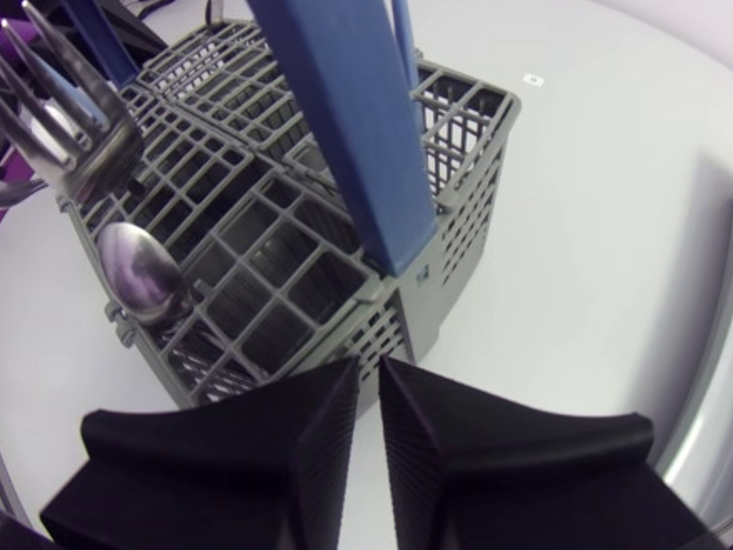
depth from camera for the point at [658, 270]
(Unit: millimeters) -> 196
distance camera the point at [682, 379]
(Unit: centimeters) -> 16.4
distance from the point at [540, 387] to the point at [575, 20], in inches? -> 16.7
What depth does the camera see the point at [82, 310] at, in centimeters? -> 26.8
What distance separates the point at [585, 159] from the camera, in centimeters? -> 24.2
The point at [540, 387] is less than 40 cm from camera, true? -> yep
